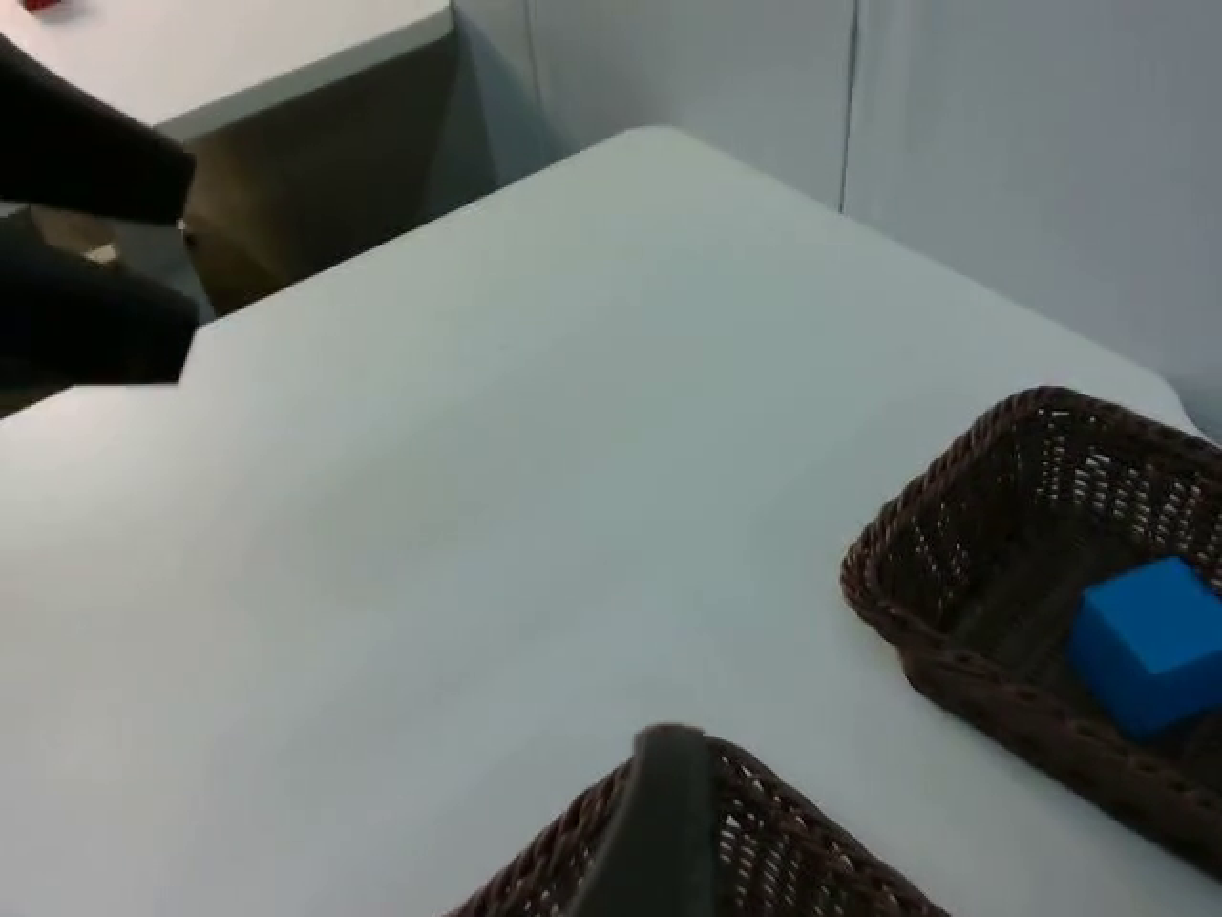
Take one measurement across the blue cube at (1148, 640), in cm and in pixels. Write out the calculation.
True size: about 6.9 cm
Edges: (1119, 575), (1185, 720)
Size in pixels = sqrt((1185 - 1119)^2 + (720 - 575)^2) = 159 px
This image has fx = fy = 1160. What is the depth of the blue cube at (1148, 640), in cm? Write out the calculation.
Depth = focal length * true size / size in pixels = 1160 * 6.9 / 159 = 50.3 cm
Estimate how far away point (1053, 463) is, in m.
0.614
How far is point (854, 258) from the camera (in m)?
0.834
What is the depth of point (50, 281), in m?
0.241
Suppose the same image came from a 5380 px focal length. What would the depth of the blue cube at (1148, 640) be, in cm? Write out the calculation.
Depth = focal length * true size / size in pixels = 5380 * 6.9 / 159 = 233.5 cm
